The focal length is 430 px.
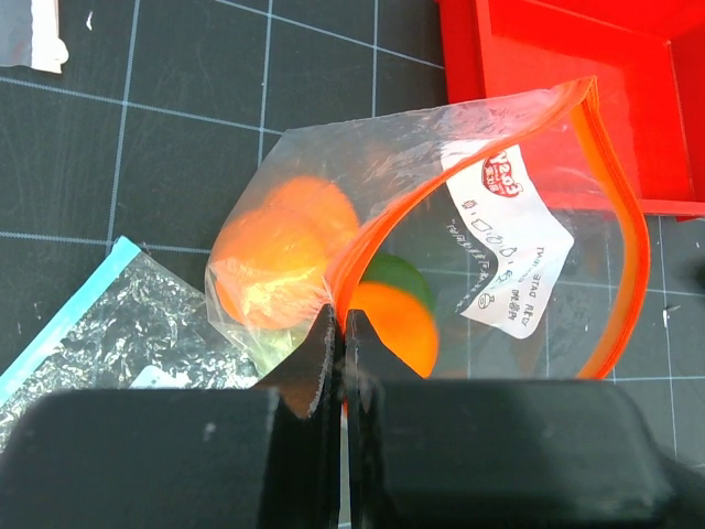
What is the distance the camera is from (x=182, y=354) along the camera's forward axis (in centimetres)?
31.7

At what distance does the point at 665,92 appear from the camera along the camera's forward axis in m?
0.60

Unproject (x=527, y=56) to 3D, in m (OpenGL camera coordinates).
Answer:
(0.202, 0.244, -0.498)

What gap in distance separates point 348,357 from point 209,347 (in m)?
0.25

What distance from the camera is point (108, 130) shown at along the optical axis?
1.035 ft

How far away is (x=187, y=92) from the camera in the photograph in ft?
1.12

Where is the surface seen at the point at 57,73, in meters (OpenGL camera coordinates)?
(-0.212, 0.138, -0.306)

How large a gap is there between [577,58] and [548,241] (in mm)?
454

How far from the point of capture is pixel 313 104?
385 millimetres

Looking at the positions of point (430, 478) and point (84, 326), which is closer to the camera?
point (430, 478)

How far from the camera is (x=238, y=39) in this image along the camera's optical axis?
1.195ft

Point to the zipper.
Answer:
(633,265)

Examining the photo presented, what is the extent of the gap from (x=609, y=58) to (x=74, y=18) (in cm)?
60.1

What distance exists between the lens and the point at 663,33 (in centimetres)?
60.2

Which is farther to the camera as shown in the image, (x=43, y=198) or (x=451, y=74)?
(x=451, y=74)

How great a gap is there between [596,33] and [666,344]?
0.41 m

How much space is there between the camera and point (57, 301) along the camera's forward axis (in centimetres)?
29.0

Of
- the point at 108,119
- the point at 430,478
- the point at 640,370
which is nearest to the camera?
the point at 430,478
